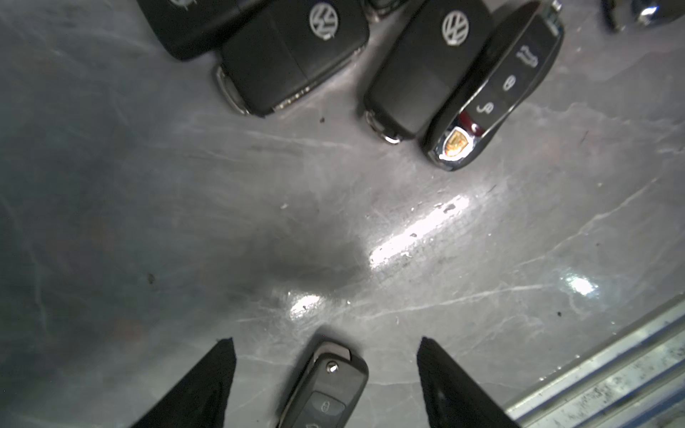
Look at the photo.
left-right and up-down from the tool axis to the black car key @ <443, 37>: 5.0 centimetres right, then 10.6 centimetres up
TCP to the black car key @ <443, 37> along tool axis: 6.5 centimetres
